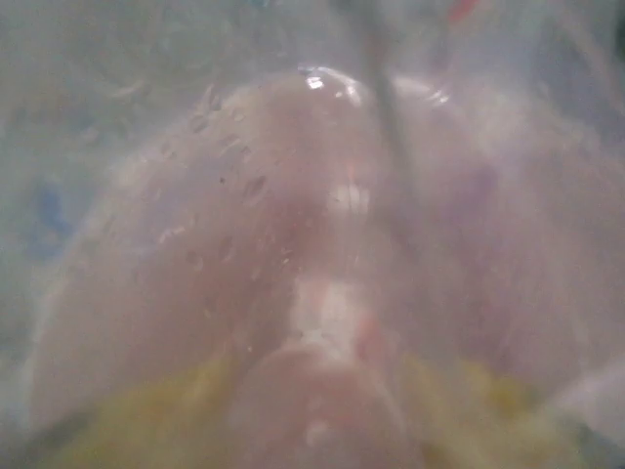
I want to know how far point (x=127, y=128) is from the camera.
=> Roughly 19.0 cm from the viewpoint.
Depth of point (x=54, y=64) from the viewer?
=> Around 18.7 cm.
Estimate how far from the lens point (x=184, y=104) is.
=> Point (x=184, y=104) sits about 19.4 cm away.
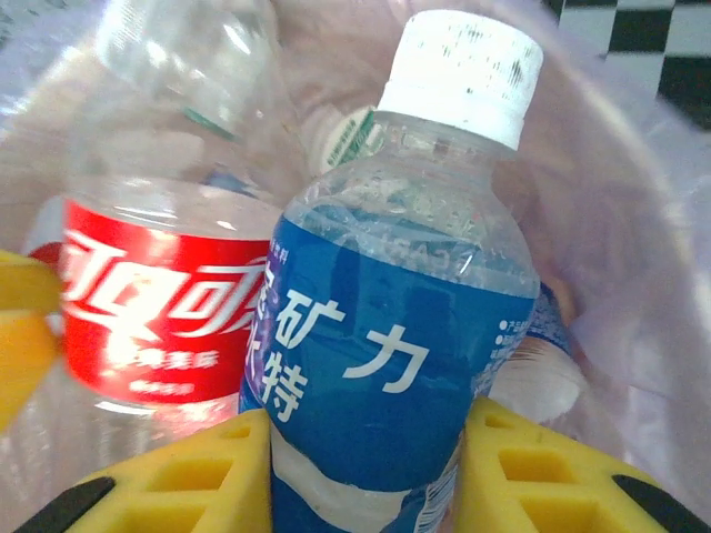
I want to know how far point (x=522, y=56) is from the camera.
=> Roughly 8.0 cm from the viewpoint.
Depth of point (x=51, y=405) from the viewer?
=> Around 18.6 cm.
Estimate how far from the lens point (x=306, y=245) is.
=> Point (x=306, y=245) sits about 7.7 cm away.
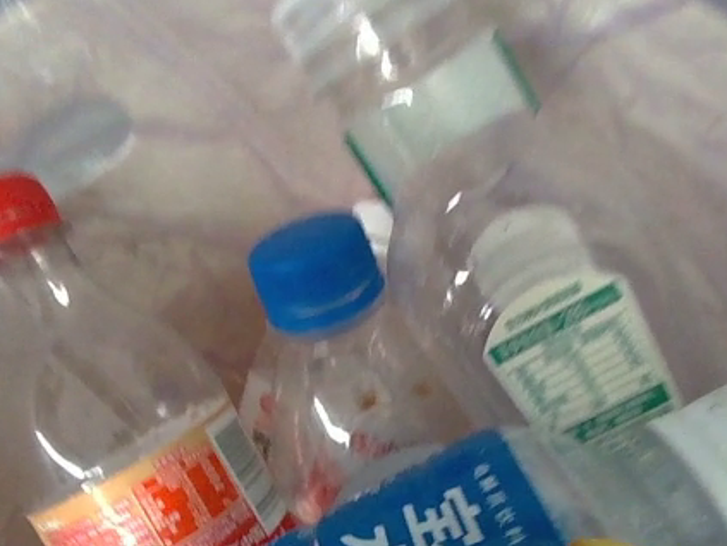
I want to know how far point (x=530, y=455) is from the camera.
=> Roughly 12.0 cm from the viewpoint.
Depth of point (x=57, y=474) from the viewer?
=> Around 16.7 cm.
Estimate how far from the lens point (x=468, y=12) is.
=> Point (x=468, y=12) sits about 13.7 cm away.
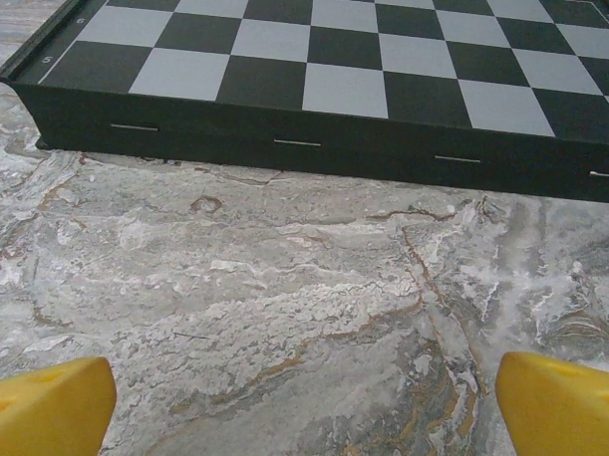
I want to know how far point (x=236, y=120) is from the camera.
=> Roughly 18.2 cm from the viewpoint.
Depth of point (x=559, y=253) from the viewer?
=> Around 18.8 cm.
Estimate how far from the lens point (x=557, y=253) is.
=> Point (x=557, y=253) sits about 18.8 cm away.
